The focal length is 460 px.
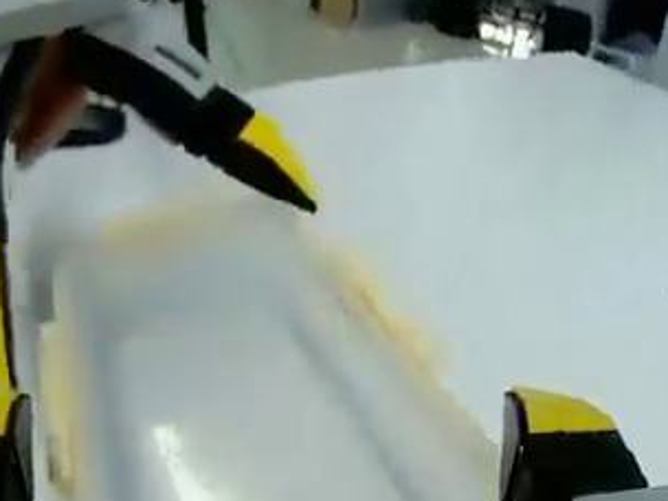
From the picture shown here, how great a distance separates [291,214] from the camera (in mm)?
328

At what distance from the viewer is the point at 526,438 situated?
89mm

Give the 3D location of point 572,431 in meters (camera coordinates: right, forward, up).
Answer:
(0.053, 0.088, -0.041)

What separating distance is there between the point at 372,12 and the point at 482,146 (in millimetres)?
4408

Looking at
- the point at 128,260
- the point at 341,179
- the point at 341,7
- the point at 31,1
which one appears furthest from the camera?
the point at 341,7

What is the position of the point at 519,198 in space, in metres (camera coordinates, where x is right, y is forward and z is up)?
(0.152, 0.358, 0.037)

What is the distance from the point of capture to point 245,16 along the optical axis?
4.478 meters

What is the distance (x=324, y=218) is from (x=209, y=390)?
0.157 m

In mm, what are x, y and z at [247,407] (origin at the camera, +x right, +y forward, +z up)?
(-37, 202, -72)

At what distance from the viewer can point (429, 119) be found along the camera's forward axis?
48.7cm

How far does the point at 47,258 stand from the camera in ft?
0.887

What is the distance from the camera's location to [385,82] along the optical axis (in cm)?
59.0

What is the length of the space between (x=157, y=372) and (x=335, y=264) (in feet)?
0.410

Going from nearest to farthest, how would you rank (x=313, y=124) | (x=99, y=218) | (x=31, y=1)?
(x=31, y=1) < (x=99, y=218) < (x=313, y=124)

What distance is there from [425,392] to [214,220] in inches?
7.38

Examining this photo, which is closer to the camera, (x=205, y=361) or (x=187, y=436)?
(x=187, y=436)

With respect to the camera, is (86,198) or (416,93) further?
(416,93)

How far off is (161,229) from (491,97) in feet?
1.489

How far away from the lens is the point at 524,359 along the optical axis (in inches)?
9.01

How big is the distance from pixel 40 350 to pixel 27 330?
0.065 feet

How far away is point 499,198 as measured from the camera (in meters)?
0.356

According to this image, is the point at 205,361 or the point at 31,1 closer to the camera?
the point at 31,1

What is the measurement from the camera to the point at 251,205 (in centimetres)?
33.6
